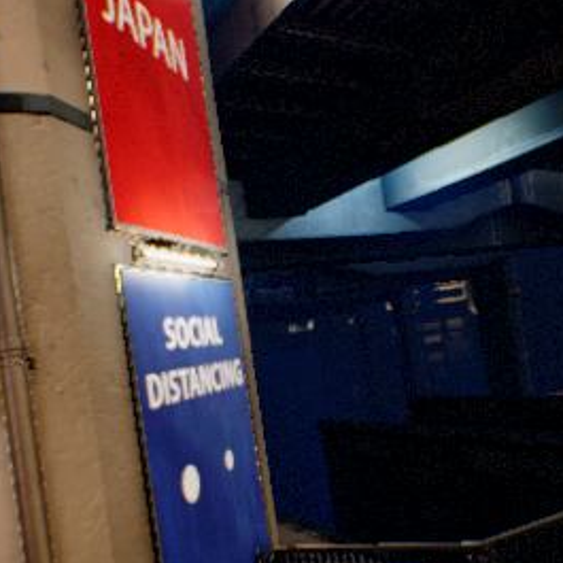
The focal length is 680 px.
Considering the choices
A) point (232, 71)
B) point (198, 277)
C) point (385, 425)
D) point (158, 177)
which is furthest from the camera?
point (385, 425)

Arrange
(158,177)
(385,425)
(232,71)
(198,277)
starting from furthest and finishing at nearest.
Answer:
1. (385,425)
2. (232,71)
3. (198,277)
4. (158,177)

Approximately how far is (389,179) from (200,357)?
18130mm

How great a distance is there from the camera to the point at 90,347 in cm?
534

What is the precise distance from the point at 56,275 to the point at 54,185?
70cm

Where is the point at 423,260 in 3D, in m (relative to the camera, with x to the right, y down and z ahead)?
(9.23, -1.23, 44.31)

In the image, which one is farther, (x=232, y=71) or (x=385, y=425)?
(x=385, y=425)

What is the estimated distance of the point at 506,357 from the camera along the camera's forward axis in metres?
48.1

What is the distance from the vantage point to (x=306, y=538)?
12.3m

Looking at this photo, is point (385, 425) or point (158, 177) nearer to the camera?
point (158, 177)

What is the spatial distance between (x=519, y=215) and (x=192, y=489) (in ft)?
84.6

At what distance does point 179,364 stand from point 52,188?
7.04 ft

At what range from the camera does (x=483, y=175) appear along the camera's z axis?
68.8ft

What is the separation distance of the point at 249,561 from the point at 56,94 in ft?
17.0

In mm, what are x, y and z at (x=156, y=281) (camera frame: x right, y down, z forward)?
(-1192, 22, 6476)

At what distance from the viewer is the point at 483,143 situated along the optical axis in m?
20.2

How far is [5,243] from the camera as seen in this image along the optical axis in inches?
188

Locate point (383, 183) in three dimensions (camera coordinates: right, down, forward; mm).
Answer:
(3612, -3378, 24440)

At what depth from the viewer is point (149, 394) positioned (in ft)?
19.6

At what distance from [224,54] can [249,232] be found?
809cm

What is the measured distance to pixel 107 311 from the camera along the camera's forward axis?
568 centimetres

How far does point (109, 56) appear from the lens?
6.40m
